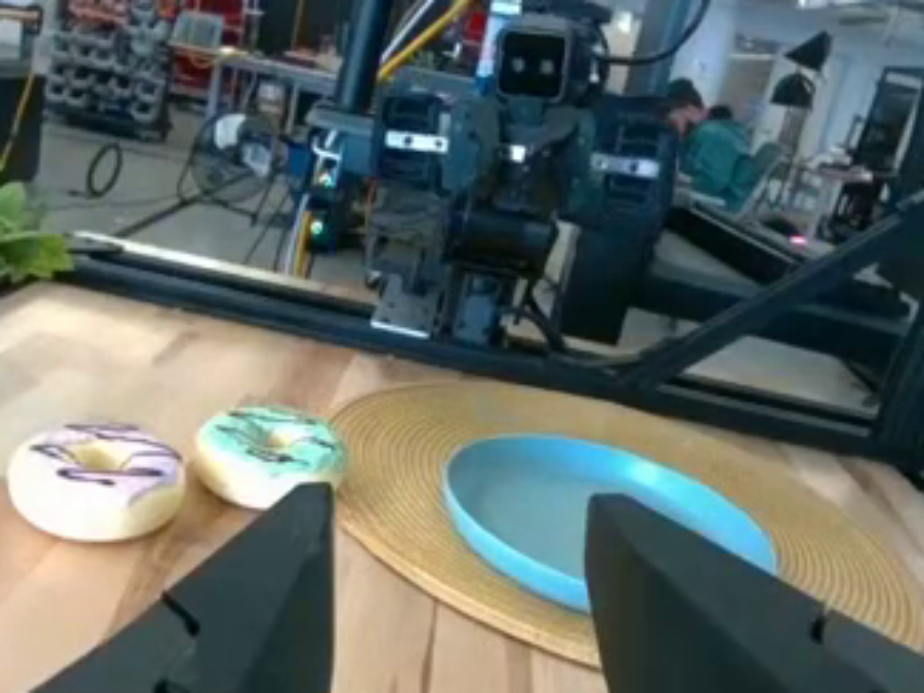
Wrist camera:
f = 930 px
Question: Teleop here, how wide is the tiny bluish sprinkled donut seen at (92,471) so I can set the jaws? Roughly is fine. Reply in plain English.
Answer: About 7 centimeters, judging by the image.

